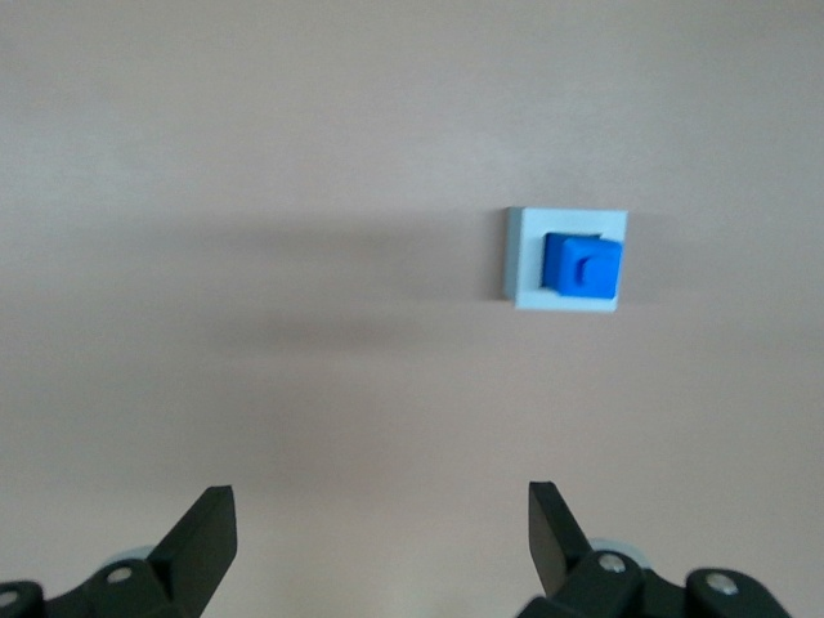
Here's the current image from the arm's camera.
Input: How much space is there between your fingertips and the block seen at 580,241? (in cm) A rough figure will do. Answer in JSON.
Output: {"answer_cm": 29}
